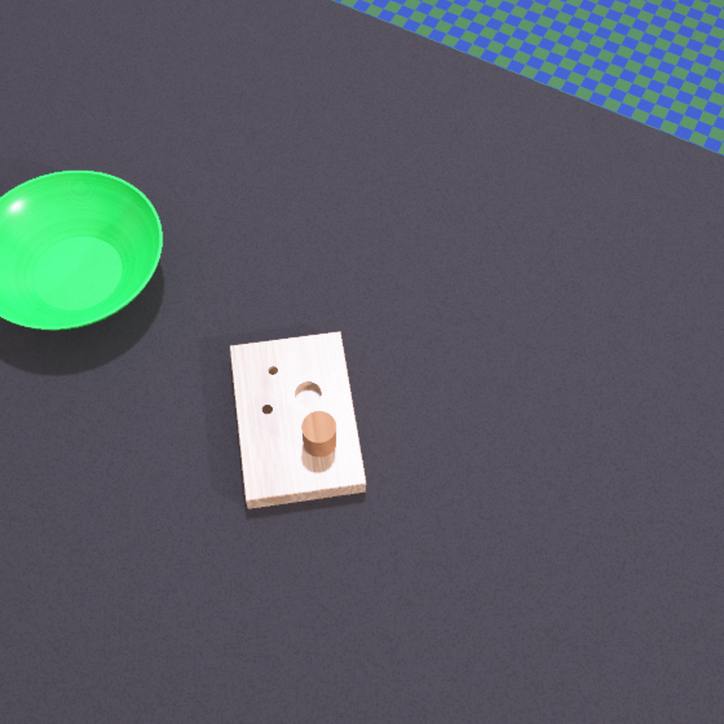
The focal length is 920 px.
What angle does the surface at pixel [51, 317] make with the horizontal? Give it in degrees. 40
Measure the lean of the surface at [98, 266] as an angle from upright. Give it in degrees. 90
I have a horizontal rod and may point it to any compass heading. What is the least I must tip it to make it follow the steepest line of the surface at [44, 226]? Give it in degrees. 39
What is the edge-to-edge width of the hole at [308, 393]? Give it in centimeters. 1.5
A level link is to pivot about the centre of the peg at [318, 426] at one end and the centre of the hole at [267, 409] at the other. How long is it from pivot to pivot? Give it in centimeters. 3.5
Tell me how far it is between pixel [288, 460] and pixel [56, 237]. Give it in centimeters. 21.0
